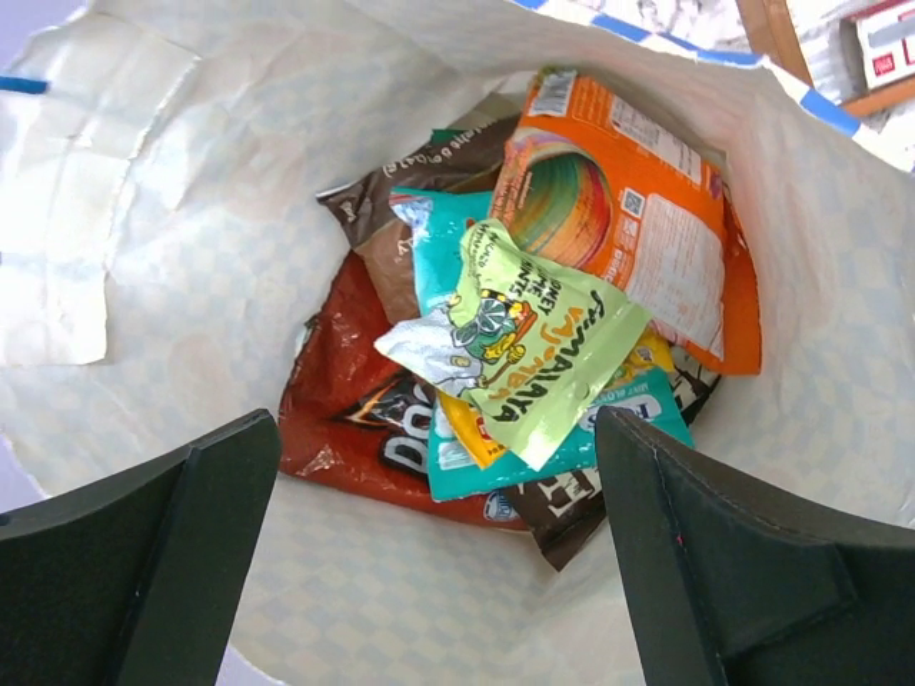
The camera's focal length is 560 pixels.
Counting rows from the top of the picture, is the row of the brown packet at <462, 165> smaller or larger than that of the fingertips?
smaller
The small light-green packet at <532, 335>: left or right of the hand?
right
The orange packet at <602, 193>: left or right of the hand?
right
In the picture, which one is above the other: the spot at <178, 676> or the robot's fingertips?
the robot's fingertips
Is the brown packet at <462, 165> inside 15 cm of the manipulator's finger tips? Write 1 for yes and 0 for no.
0
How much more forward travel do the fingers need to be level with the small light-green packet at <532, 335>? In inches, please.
2.9
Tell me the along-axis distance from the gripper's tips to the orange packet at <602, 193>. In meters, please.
0.135
